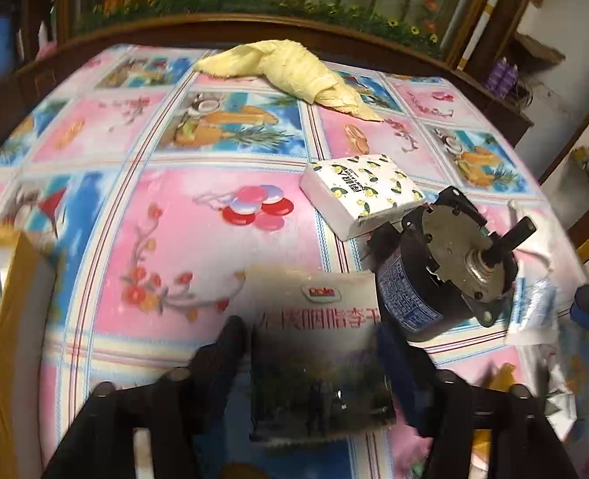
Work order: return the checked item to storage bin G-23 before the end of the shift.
**Question:** What distance separates the flowered tablecloth at (x=173, y=215) from the camera? Measure in cm. A rough figure will do. Digits only.
**Answer:** 16

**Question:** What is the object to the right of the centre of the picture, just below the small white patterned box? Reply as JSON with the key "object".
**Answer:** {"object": "motor"}

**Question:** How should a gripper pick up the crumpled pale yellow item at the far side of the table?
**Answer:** Pinch a raised fold gently and lift it straight up, since it looks soft and floppy.

**Question:** Compute the depth of the spot at pixel (x=150, y=169) in camera coordinates. Measure in cm. A rough figure will do. Digits only.
**Answer:** 18

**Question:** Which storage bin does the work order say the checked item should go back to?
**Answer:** The checked item should go back to storage bin G-23.

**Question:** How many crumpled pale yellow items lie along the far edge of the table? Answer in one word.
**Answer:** One

